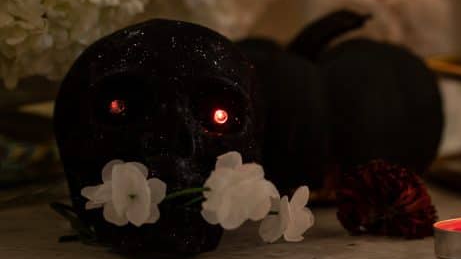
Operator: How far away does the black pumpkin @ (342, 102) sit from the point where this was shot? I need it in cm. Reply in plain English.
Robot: Somewhere near 94.2 cm.
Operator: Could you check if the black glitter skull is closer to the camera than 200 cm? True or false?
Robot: true
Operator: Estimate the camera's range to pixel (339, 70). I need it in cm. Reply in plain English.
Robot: I'd estimate 94.9 cm.
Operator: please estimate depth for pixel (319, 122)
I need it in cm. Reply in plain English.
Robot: Pixel (319, 122) sits about 92.6 cm away.
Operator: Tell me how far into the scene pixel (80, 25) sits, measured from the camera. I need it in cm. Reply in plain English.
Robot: I'd estimate 92.9 cm.
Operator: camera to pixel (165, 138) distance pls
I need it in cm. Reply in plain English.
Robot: Close to 84.0 cm.
